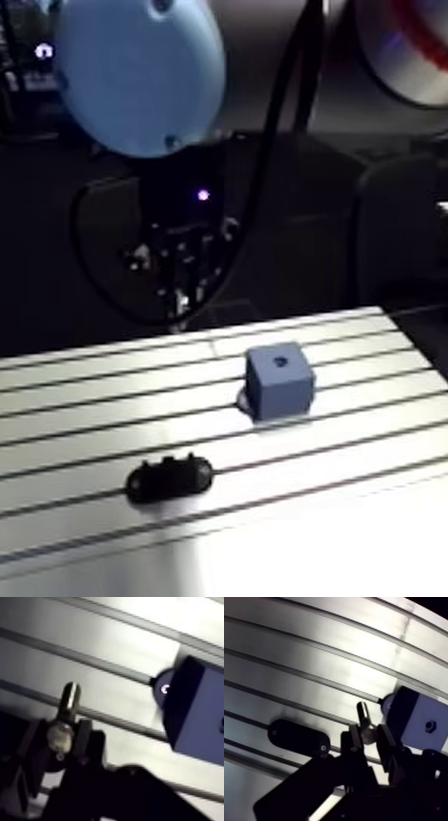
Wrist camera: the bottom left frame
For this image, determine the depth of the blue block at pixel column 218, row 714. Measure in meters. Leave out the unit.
0.294

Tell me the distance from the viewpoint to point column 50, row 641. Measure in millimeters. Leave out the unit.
347

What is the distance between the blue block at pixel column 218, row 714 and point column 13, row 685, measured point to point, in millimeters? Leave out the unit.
203

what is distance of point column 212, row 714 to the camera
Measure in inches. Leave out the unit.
11.6

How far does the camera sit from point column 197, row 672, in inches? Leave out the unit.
11.8

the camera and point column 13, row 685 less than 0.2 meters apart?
Nope

